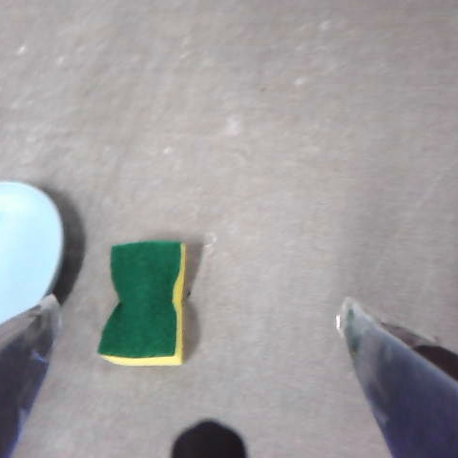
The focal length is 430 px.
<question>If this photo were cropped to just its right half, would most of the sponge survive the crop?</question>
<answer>no</answer>
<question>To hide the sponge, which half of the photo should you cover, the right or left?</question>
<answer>left</answer>
